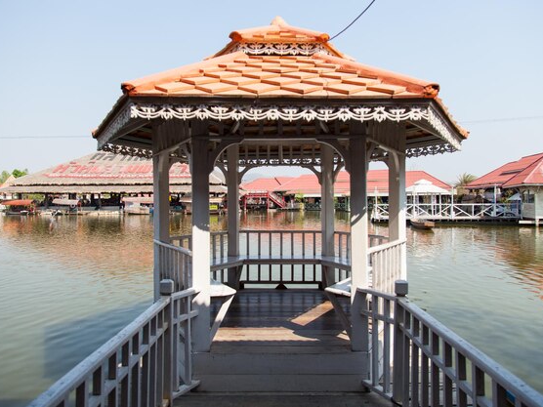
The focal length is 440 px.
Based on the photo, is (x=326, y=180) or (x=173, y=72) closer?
(x=173, y=72)

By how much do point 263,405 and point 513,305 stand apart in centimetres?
802

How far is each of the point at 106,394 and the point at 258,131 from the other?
451 cm

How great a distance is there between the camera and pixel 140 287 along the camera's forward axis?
1177 centimetres

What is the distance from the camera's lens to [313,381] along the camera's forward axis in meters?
4.41

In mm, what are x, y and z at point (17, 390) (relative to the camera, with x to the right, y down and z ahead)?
(-3372, 2485, 5940)

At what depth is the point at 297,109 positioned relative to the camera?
3827 mm

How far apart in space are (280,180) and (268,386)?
60393 millimetres

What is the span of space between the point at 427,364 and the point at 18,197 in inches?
2721

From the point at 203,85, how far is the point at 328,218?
4243 millimetres

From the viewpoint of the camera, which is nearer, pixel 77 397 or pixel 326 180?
pixel 77 397

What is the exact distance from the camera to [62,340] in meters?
7.76

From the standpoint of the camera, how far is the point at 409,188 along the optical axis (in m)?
31.6

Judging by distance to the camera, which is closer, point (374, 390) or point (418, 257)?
point (374, 390)

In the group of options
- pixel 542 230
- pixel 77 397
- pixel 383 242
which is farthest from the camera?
pixel 542 230

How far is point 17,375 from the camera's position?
21.1 ft

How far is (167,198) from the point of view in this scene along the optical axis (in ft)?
20.5

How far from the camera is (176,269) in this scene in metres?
5.34

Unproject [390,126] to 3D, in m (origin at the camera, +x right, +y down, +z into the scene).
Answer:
(1.46, -0.95, 5.46)

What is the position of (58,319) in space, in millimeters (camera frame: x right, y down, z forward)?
(-4269, 2325, 8956)

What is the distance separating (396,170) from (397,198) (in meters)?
0.38

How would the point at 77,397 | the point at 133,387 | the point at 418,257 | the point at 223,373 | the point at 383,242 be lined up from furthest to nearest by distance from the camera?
the point at 418,257 → the point at 383,242 → the point at 223,373 → the point at 133,387 → the point at 77,397

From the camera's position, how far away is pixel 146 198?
51.8m
